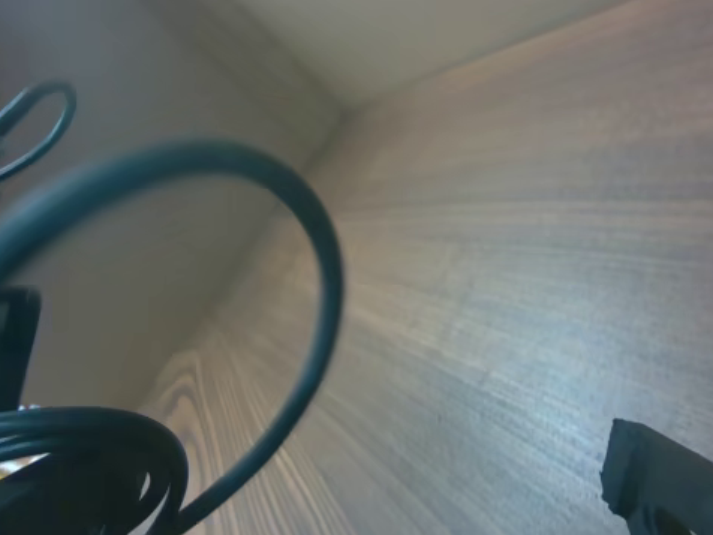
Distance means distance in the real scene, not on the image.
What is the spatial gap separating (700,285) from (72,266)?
0.892 metres

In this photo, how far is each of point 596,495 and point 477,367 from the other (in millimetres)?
114

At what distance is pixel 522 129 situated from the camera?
1.471ft

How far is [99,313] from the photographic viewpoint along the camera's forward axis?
872 mm

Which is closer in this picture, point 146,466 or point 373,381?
point 146,466

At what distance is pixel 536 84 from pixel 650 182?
22.0cm

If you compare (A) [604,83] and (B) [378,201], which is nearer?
(A) [604,83]

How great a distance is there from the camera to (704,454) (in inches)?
7.71

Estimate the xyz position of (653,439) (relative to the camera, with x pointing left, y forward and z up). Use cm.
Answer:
(-5.0, 7.9, -2.9)

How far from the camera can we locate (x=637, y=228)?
0.286m

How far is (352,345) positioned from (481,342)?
15.7 centimetres

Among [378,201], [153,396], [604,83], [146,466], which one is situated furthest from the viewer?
[153,396]

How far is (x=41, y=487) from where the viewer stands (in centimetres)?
6.8

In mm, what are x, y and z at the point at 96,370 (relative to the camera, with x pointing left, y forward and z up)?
(460, 885, -184)

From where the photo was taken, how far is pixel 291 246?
0.757 m

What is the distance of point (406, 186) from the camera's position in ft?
1.869

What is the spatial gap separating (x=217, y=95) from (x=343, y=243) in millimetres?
465

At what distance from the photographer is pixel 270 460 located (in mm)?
454

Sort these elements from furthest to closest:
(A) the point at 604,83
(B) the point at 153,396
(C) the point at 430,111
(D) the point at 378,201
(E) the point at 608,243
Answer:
1. (B) the point at 153,396
2. (C) the point at 430,111
3. (D) the point at 378,201
4. (A) the point at 604,83
5. (E) the point at 608,243

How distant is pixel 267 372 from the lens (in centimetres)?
56.6

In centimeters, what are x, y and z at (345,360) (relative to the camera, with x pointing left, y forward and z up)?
(1.0, 45.3, -8.6)

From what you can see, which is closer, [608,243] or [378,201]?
[608,243]

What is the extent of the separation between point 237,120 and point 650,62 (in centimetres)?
72.0
